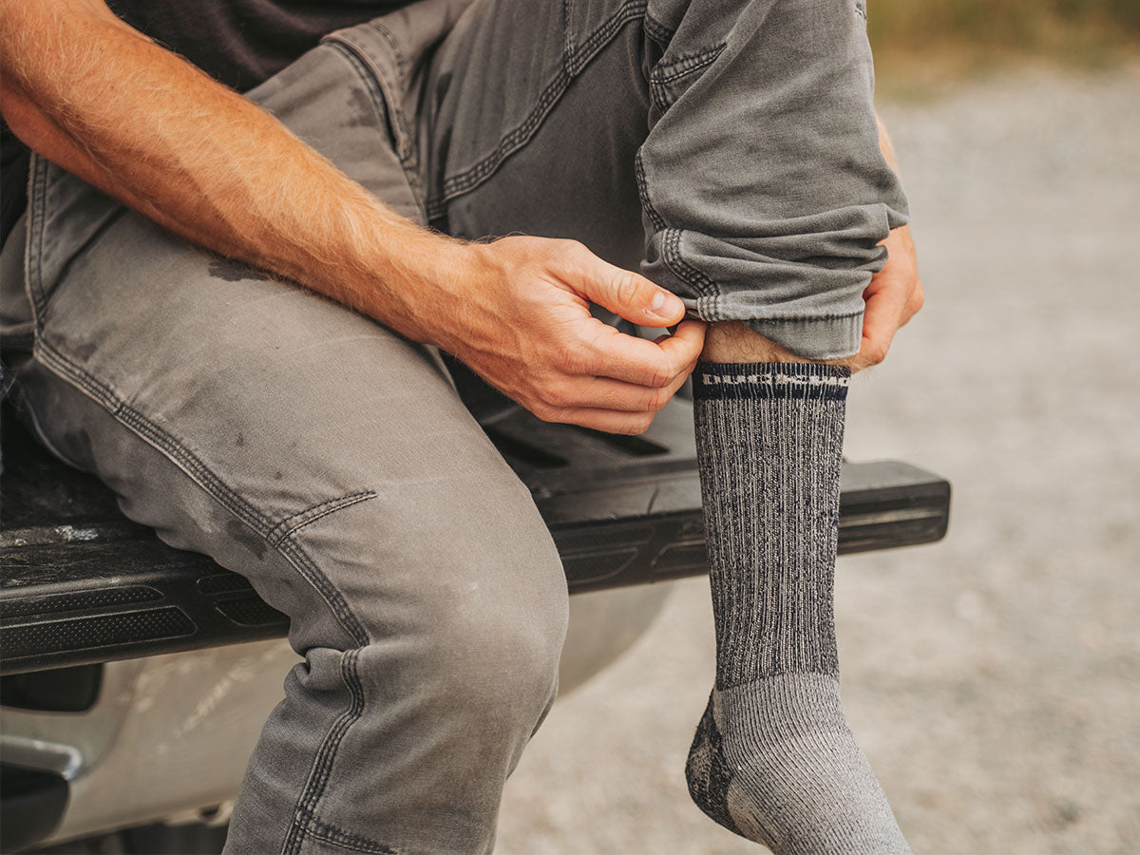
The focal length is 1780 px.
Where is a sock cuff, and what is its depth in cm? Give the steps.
Location: (770, 381)
Endpoints: (693, 380), (849, 381)
Apparent size = sqrt((849 - 693)**2 + (381 - 380)**2) = 156 px
Real size ~ 9.7 cm
Depth = focal length * real size / apparent size = 1780 * 9.7 / 156 = 110.7 cm
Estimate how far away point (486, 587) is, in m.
1.017
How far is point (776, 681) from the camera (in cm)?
113.3
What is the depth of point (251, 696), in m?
1.332
